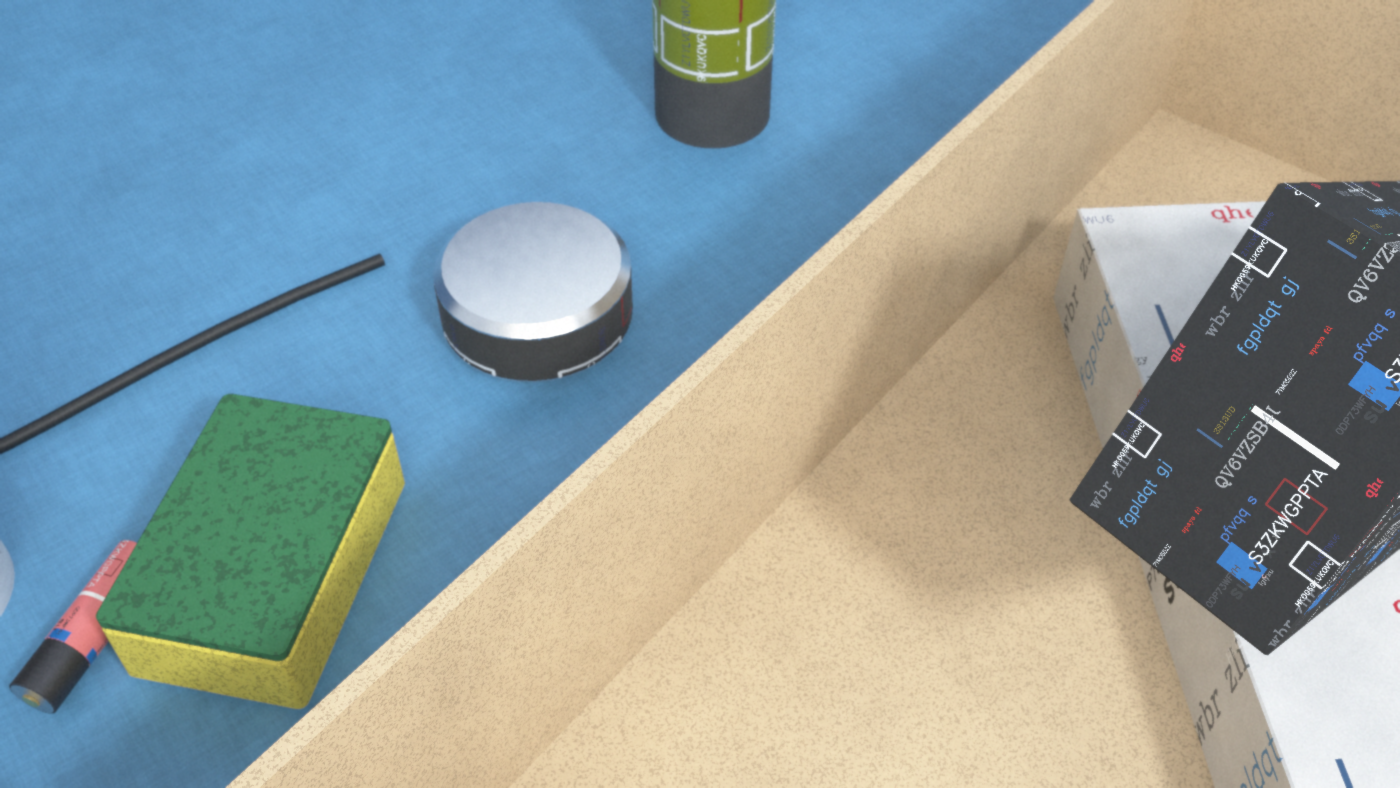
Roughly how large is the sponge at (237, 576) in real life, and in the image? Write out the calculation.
Actual size: about 11.2 cm
Endpoints: (189, 687), (312, 407)
Size in pixels = sqrt((312 - 189)^2 + (687 - 407)^2) = 306 px
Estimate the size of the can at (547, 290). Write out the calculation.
Actual size: about 8.2 cm
Endpoints: (437, 300), (631, 283)
Size in pixels = sqrt((631 - 437)^2 + (300 - 283)^2) = 195 px
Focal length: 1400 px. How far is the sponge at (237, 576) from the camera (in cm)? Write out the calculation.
Depth = focal length * actual size / size in pixels = 1400 * 11.2 / 306 = 51.2 cm
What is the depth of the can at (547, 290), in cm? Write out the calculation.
Depth = focal length * actual size / size in pixels = 1400 * 8.2 / 195 = 58.9 cm
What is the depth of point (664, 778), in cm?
47.6
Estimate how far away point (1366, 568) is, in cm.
40.4
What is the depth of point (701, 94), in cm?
68.3
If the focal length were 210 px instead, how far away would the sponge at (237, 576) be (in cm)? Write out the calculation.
Depth = focal length * actual size / size in pixels = 210 * 11.2 / 306 = 7.7 cm
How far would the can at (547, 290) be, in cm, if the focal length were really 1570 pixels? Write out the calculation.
Depth = focal length * actual size / size in pixels = 1570 * 8.2 / 195 = 66.0 cm
